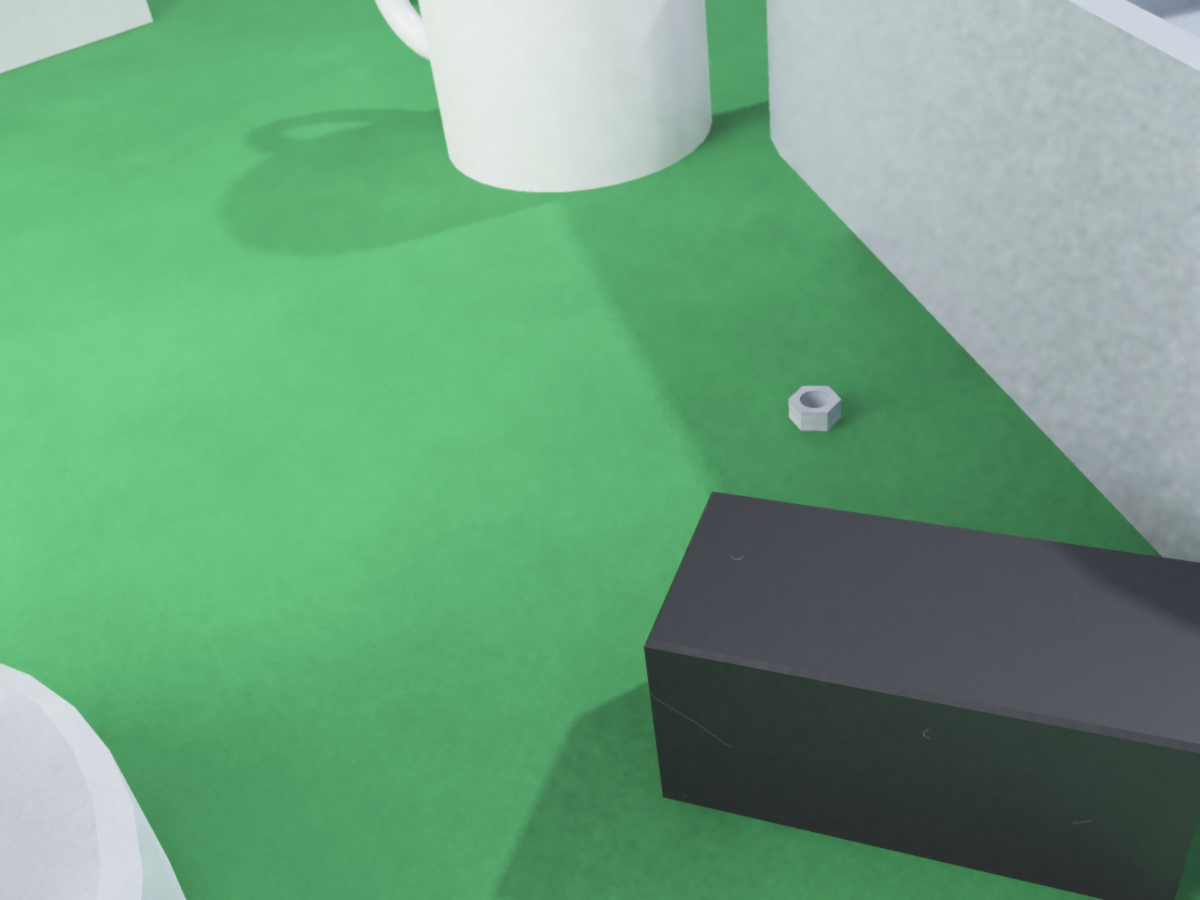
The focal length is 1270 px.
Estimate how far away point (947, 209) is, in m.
0.281
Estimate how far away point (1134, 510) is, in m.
0.237
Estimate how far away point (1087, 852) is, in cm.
17.5
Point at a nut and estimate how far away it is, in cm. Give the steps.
Pixel: (814, 408)
Edge pixels: (789, 408), (840, 408)
Size in the image = 840 - 789 = 51 px
Physical size ≈ 1.1 cm
Depth = focal length · physical size / size in the image = 1270 · 1.1 / 51 = 27.4 cm
